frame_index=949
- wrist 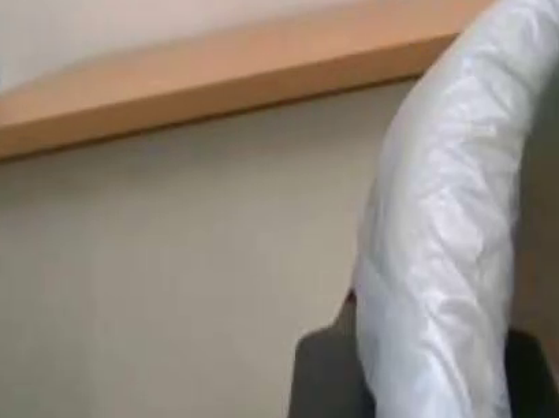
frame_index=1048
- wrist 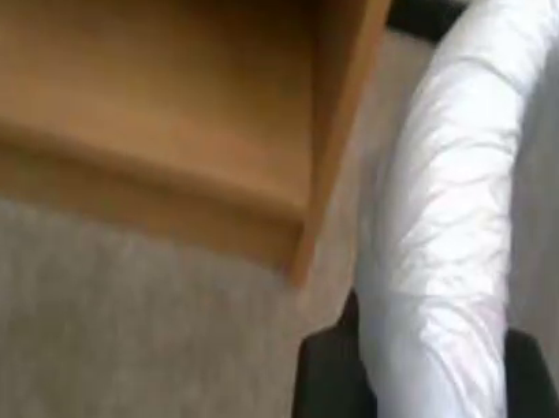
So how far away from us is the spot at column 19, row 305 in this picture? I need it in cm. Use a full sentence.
The spot at column 19, row 305 has a depth from the camera of 46.4 cm.
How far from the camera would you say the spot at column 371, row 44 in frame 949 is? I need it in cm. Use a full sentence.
The camera's distance to the spot at column 371, row 44 in frame 949 comes out to 34.4 cm.
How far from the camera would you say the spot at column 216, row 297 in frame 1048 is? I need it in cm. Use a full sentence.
From the lens, the spot at column 216, row 297 in frame 1048 is about 50.3 cm away.
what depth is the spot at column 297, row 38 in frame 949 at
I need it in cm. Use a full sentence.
From where the picture was taken, the spot at column 297, row 38 in frame 949 is about 45.0 cm away.
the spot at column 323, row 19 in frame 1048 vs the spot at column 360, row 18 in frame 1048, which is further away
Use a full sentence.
Between the spot at column 323, row 19 in frame 1048 and the spot at column 360, row 18 in frame 1048, the greater distance from the camera belongs to the spot at column 323, row 19 in frame 1048.
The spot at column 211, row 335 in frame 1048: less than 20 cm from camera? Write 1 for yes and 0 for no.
0
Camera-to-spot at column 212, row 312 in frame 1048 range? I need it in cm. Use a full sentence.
The camera sees the spot at column 212, row 312 in frame 1048 at a depth of 49.5 cm.
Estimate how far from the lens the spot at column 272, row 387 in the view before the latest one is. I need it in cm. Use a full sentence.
The distance between the lens and the spot at column 272, row 387 in the view before the latest one is 40.2 cm.
